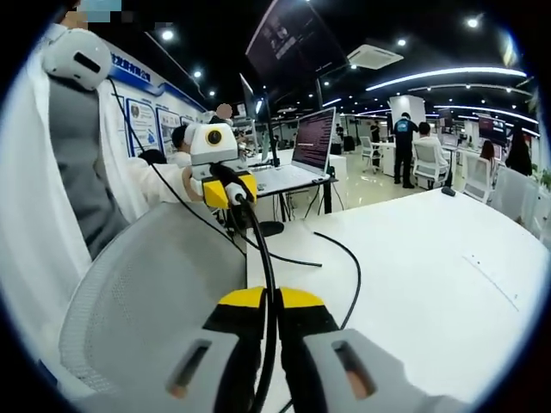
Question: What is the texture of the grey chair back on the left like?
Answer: It has a fine mesh texture.

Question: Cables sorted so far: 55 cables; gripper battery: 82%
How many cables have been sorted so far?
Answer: 55 cables

Question: Depth estimate for the point @ <235, 191>, please. Roughly is fine.
Answer: around 8 inches

Question: Estimate the distance from the camera to pixel <189, 315>. Roughly is fine.
Answer: around 9 inches

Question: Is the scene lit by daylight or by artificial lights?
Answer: Mostly artificial ceiling lights

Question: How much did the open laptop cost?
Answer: Can't tell from the photo

Question: What distance separates pixel <160, 280> from the point @ <235, 191>? Roughly is fine.
Answer: around 7 inches

